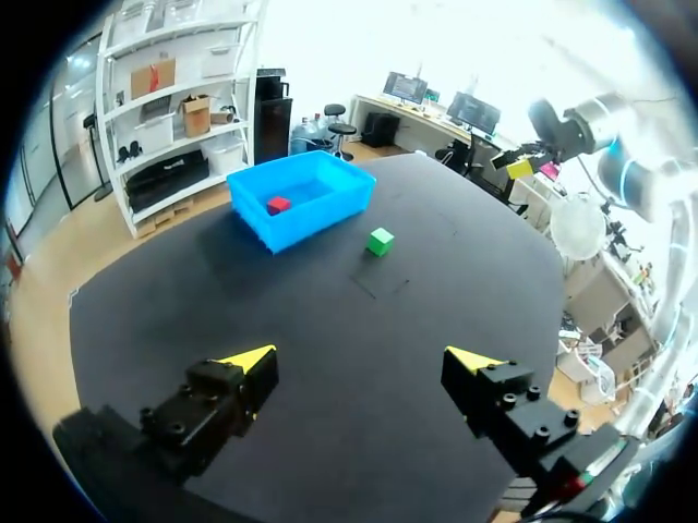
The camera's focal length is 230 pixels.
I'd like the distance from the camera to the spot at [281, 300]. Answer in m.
around 0.282 meters
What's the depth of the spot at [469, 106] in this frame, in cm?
around 192.8 centimeters
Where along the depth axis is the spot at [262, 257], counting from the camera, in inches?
around 12.7 inches
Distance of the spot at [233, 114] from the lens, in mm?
around 1315 millimeters
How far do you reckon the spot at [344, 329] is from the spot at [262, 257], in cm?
around 16.4 centimeters
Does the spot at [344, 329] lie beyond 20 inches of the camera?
no
